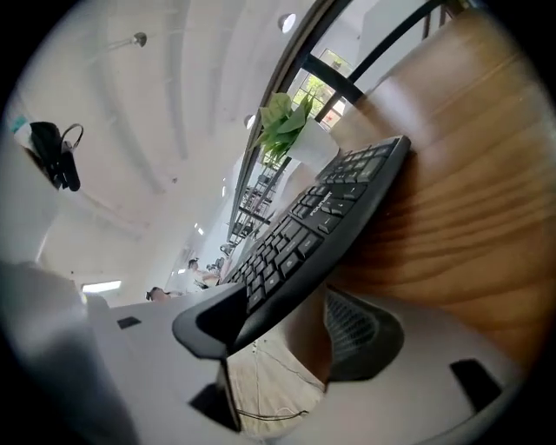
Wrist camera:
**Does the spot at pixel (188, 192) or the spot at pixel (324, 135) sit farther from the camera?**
The spot at pixel (188, 192)

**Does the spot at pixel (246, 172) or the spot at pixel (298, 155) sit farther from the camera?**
The spot at pixel (246, 172)

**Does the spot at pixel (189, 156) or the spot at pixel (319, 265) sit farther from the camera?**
The spot at pixel (189, 156)

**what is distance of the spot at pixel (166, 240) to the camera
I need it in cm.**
313.4 cm

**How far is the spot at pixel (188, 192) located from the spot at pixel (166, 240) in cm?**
156.3 cm

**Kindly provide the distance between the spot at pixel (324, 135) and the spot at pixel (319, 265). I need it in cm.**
26.3 cm

